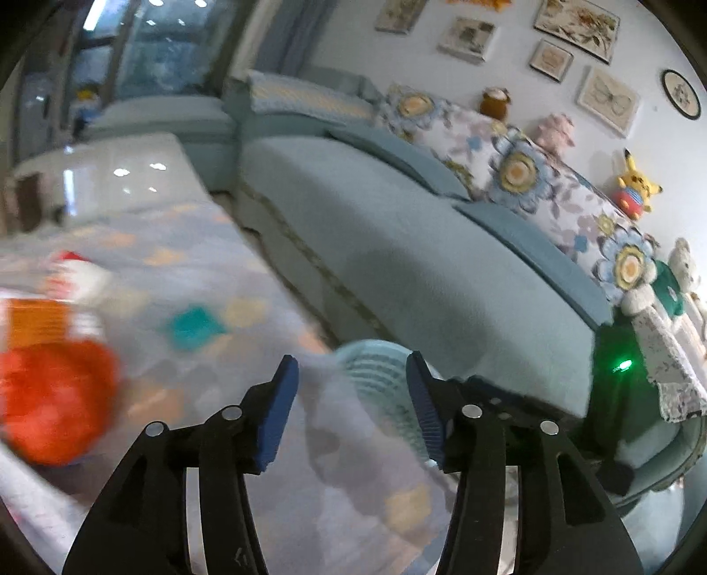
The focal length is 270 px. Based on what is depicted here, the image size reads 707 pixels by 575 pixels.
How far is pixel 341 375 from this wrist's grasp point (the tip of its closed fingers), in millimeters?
151

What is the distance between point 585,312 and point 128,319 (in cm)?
98.7

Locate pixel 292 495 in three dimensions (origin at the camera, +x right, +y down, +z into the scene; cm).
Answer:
(-4.7, 15.6, 16.3)

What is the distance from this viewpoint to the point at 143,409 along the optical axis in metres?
0.16

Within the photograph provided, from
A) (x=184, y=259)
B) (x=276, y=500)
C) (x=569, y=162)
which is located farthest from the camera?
(x=569, y=162)

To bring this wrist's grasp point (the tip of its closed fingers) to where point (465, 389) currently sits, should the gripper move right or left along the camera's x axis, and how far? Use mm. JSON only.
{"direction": "right", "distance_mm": 84}

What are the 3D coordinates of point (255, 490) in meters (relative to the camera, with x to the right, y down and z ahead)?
(-0.074, 0.149, 0.155)

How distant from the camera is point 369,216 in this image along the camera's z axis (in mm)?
606

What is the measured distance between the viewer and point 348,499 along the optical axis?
0.17 m

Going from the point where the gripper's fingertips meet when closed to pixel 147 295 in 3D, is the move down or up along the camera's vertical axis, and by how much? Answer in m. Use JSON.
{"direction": "up", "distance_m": 0.031}

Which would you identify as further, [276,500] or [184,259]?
[184,259]

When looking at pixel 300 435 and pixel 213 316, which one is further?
pixel 213 316

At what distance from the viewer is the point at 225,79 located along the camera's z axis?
1516mm

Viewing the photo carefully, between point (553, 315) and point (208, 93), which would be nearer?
point (553, 315)

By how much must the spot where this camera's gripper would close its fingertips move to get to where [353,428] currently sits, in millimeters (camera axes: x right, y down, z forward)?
(0, 90, 99)

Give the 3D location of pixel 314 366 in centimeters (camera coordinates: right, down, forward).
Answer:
(-3.9, 7.5, 26.8)

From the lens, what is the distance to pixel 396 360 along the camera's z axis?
1.817 ft

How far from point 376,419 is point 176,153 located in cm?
79.3

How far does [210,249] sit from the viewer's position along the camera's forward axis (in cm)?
33.4

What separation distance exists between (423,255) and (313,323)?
442mm

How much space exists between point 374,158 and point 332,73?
118.2 cm

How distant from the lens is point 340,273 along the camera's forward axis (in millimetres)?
705

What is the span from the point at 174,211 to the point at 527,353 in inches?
26.62

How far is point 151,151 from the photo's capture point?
0.53 metres

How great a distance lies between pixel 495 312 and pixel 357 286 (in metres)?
0.33

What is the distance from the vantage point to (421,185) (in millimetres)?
856

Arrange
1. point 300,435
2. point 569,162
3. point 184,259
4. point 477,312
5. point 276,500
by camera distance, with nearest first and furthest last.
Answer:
point 276,500 < point 300,435 < point 184,259 < point 477,312 < point 569,162
